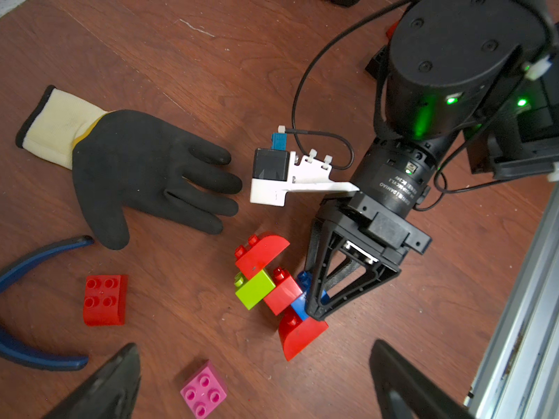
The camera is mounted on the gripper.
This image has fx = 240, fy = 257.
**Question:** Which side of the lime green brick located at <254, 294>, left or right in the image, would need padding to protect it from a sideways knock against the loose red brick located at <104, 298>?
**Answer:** left

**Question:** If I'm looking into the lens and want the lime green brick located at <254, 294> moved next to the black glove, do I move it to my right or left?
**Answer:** right

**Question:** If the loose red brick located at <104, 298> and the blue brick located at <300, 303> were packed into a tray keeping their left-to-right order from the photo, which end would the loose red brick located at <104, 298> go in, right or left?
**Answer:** left

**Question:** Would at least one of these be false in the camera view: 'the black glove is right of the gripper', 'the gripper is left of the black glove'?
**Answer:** yes

